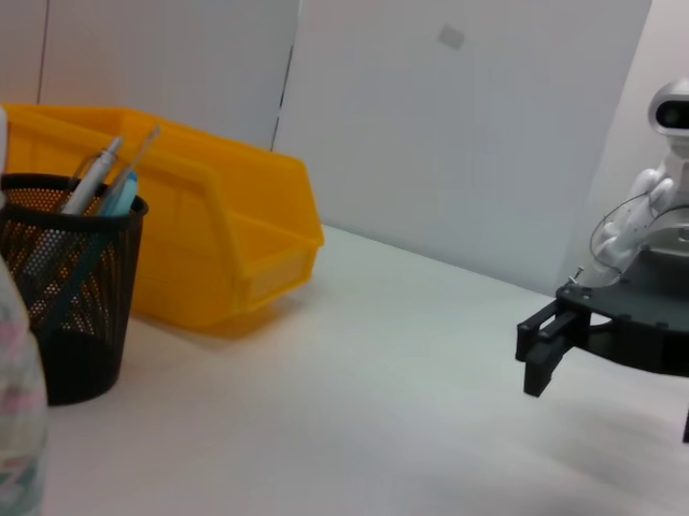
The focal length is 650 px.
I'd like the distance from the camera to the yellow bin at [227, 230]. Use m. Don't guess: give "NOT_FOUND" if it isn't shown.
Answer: 0.42 m
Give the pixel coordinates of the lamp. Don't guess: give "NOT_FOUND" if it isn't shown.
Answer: NOT_FOUND
